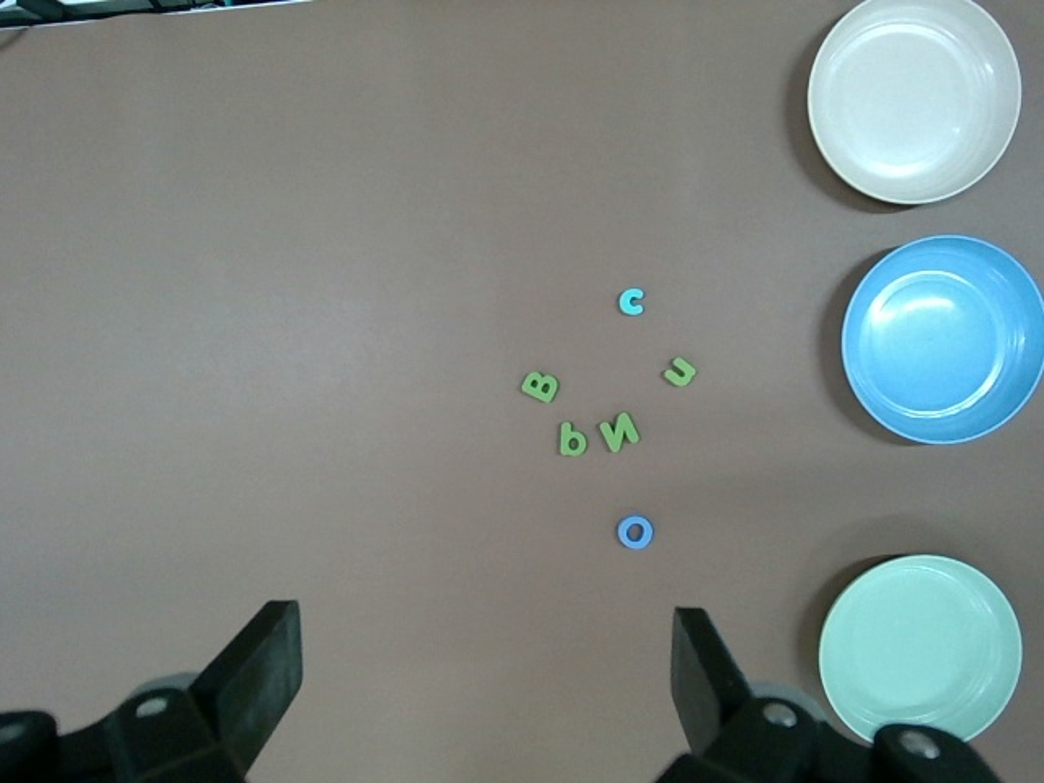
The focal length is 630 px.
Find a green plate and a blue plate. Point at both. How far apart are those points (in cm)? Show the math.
Green plate: pixel (922, 640), depth ≈ 63.0 cm
Blue plate: pixel (943, 318), depth ≈ 61.6 cm
Offset across the image ≈ 32.1 cm
Depth offset = 63.0 - 61.6 = 1.4 cm
Total distance = sqrt(offset across the image^2 + depth offset^2) = sqrt(32.1^2 + 1.4^2) = 32.1 cm
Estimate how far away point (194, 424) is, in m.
0.622
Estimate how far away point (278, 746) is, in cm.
63.8
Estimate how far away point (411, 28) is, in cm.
60.6
